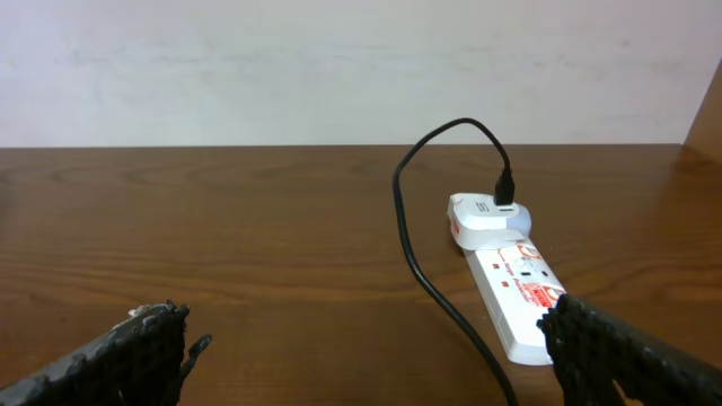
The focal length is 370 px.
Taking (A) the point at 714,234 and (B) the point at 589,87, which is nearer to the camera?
(A) the point at 714,234

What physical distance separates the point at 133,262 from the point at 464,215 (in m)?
0.330

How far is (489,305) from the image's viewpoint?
12.22 inches

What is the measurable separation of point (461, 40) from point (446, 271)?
1.201 ft

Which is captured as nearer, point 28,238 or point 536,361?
point 536,361

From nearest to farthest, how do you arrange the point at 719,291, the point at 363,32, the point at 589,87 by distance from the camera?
the point at 719,291, the point at 363,32, the point at 589,87

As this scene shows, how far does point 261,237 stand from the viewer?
1.324ft

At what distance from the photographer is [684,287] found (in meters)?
0.339

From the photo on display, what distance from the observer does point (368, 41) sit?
1.770 ft

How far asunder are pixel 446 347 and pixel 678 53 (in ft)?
1.974

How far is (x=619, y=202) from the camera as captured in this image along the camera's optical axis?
1.518 feet

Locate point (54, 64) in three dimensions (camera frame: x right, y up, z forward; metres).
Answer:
(-0.456, 0.205, 0.546)

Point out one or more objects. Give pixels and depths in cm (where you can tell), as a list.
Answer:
- white adapter (486, 217): 33.6 cm
- socket (513, 296): 29.5 cm
- charger cable (423, 276)
- pale wall (337, 68): 55.8 cm

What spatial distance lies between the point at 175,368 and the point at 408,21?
54.4cm

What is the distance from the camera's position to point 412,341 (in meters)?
0.287

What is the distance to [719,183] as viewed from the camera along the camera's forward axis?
0.509m

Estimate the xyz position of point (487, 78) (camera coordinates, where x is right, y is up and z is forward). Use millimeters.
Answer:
(203, 192, 570)

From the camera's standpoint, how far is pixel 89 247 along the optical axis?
1.277ft
